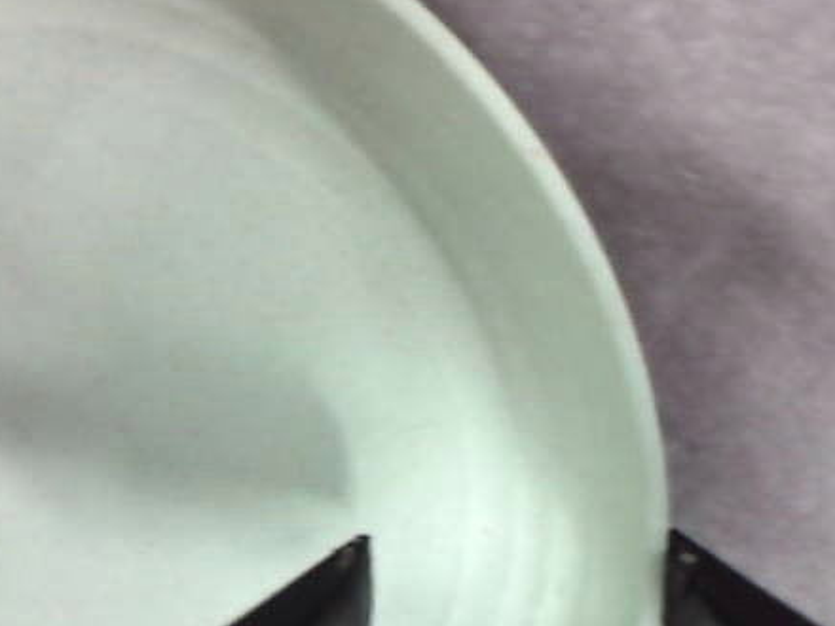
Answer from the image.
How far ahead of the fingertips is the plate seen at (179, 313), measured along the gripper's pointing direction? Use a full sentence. Measured along the approach axis, the fingertips are short of the plate seen at (179, 313) by 2.8 centimeters.
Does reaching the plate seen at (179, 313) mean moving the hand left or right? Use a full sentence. In the photo, the plate seen at (179, 313) is found to the left of the gripper.
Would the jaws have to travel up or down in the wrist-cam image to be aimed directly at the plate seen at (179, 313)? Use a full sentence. To line up on the plate seen at (179, 313), the camera view shows the gripper should go up.
